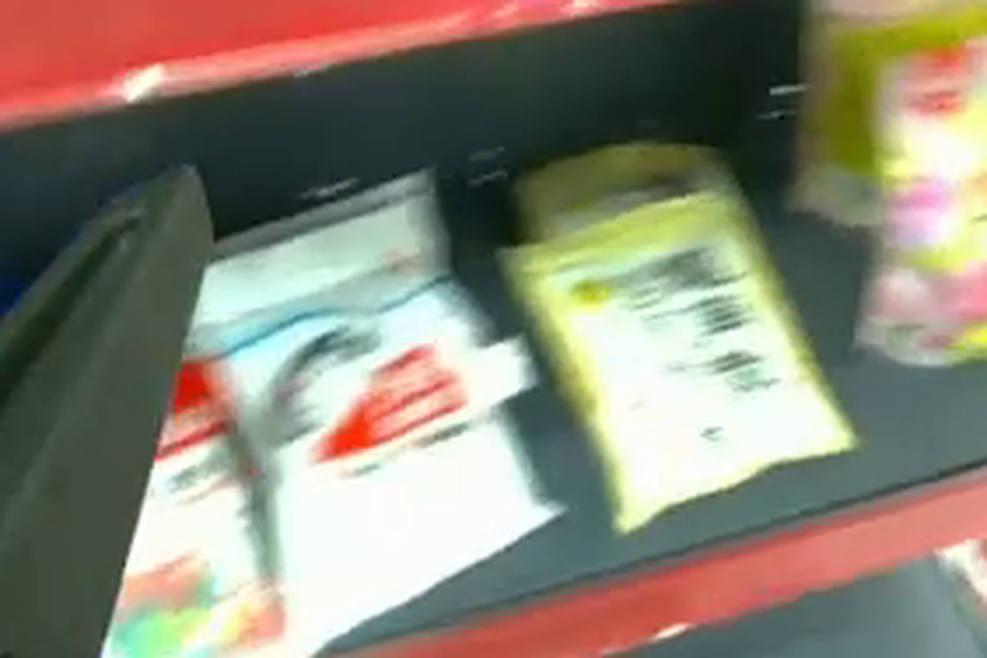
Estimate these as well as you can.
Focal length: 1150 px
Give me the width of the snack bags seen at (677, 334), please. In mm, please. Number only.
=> 145
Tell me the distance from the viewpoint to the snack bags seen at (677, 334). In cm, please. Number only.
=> 64
